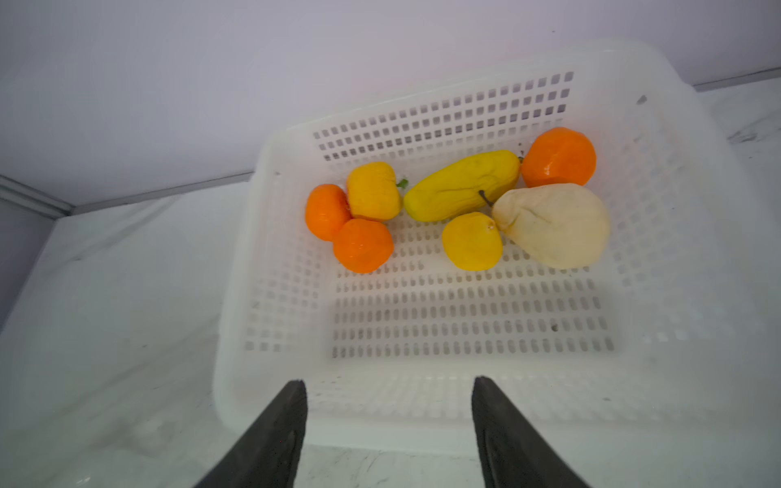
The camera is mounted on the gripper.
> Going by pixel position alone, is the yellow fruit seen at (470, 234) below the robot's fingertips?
no
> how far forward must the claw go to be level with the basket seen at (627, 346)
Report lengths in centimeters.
about 9.7 cm
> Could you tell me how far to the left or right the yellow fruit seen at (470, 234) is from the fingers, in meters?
0.078 m to the right
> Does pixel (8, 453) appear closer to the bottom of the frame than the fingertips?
yes
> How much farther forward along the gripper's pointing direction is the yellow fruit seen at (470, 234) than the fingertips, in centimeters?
about 15.4 cm
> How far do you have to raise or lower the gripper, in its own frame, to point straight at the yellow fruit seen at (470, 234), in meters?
0.021 m down
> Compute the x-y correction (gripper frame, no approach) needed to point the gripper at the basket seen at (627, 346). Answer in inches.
7.8 in to the right, 3.5 in down
